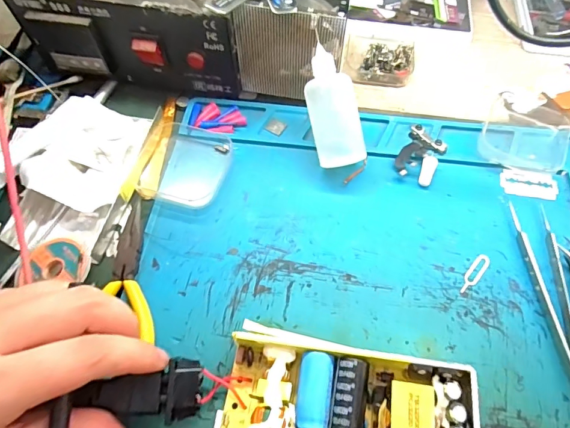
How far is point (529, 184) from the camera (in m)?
0.305
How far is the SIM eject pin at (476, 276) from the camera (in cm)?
26.9
